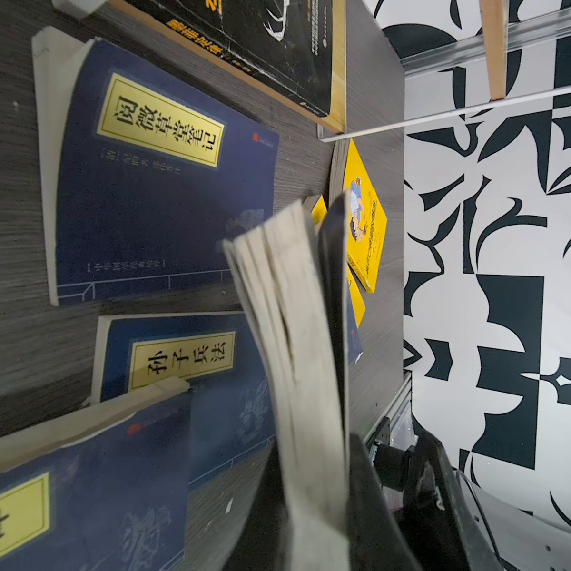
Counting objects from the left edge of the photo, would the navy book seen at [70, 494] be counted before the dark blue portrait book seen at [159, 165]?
Yes
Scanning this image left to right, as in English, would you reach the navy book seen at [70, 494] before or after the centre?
Before
